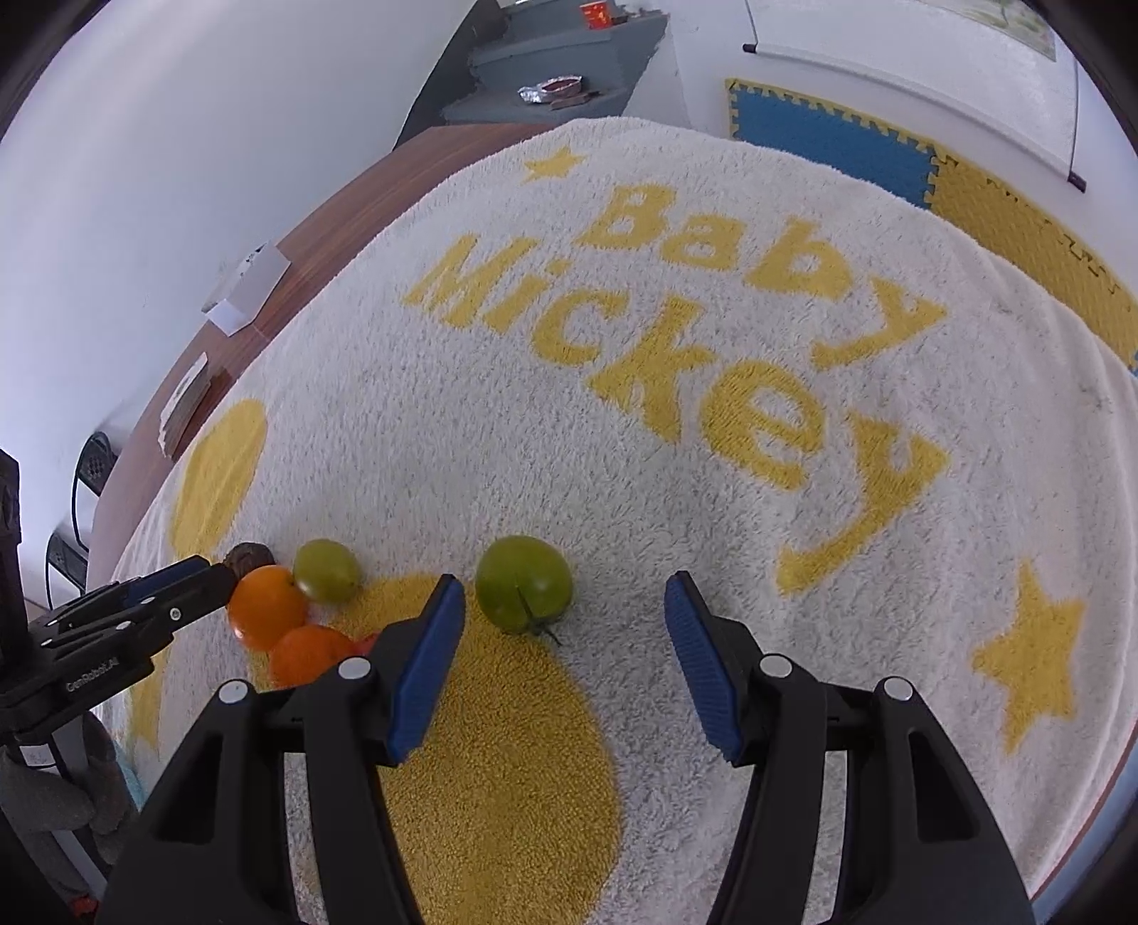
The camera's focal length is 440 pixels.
What's the distance to the oranges from the camera position in cm? A rough figure will do. Digits only. 14
The green tomato — how wide is it in reality in cm? A rough figure will do. Digits only. 3
the depth at the green tomato in cm? A rough figure will do. Digits only. 12
